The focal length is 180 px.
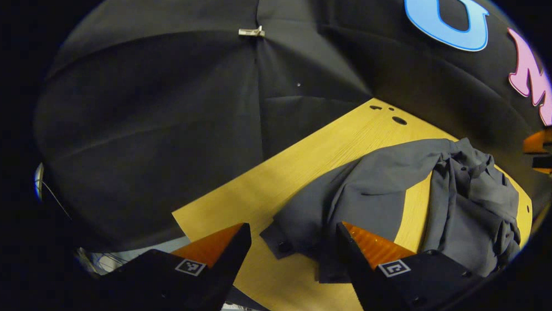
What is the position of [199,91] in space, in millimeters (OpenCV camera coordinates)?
(-250, -226, 499)

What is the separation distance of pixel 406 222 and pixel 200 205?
302 mm

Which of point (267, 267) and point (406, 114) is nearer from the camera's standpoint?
point (267, 267)

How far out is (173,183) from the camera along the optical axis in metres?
0.59

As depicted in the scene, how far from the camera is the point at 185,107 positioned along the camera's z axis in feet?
1.64

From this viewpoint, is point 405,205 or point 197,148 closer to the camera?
point 405,205

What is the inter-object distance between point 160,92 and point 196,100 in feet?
0.42

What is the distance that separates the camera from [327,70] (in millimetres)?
582

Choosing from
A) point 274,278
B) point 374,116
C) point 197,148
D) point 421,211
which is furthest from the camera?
point 197,148

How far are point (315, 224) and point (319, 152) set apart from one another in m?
0.17

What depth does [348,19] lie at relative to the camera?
0.40 m

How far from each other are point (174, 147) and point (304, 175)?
1.567ft

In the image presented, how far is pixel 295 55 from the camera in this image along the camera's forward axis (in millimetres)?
551

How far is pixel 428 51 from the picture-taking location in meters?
0.29

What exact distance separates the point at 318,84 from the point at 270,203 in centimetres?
57.7

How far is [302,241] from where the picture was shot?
18.2 centimetres

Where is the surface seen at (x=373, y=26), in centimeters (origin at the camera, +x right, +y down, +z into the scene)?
(30.8, -48.1, 36.6)

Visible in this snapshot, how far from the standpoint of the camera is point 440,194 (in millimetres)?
216

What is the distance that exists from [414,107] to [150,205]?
111.2 centimetres

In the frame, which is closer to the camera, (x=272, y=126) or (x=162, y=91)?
(x=162, y=91)

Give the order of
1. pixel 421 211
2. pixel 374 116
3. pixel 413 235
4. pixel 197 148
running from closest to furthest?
pixel 413 235 < pixel 421 211 < pixel 374 116 < pixel 197 148

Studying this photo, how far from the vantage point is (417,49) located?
1.047 ft

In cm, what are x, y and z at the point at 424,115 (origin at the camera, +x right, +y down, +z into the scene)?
(55.0, -16.5, 47.3)
